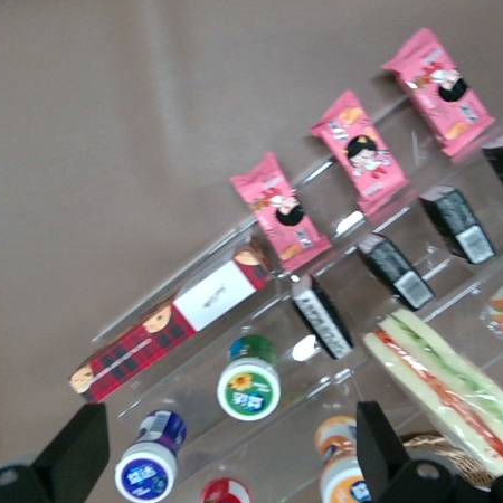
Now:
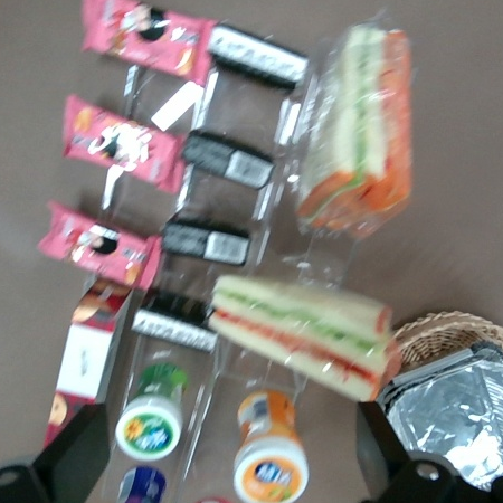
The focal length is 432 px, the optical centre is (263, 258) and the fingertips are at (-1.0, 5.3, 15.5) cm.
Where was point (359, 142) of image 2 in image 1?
out of view
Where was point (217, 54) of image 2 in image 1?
out of view
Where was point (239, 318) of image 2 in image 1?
[404, 351]
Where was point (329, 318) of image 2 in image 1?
[500, 399]
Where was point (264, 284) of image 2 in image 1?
[444, 338]
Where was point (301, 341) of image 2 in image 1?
[459, 402]
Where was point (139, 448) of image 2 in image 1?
[230, 401]
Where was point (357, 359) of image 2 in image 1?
out of view
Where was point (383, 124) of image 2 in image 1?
out of view
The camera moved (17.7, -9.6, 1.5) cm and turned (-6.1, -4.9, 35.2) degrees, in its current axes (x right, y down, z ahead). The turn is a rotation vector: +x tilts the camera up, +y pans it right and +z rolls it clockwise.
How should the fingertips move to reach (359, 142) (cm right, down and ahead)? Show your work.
Match in image 1: out of view, so can't triangulate
Depth by eye: about 24.4 cm
Right of the camera = (x - centre x) * depth / focal length = (359 - 263) * 24.4 / 432 = 5.4 cm
Down from the camera = (y - centre y) * depth / focal length = (142 - 258) * 24.4 / 432 = -6.6 cm
Offset = (right, down, depth) - fingertips = (5.4, -6.6, 24.4) - (-1.0, 5.3, 15.5) = (6.4, -11.9, 8.9) cm
Would closing now pinch that exact spot? no
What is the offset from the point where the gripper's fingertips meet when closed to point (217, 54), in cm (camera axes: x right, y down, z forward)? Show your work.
Match in image 1: out of view, so can't triangulate
Depth by eye: about 31.9 cm
Right of the camera = (x - centre x) * depth / focal length = (217 - 263) * 31.9 / 432 = -3.4 cm
Down from the camera = (y - centre y) * depth / focal length = (54 - 258) * 31.9 / 432 = -15.1 cm
Offset = (right, down, depth) - fingertips = (-3.4, -15.1, 31.9) - (-1.0, 5.3, 15.5) = (-2.4, -20.4, 16.4) cm
Would closing now pinch that exact spot? no
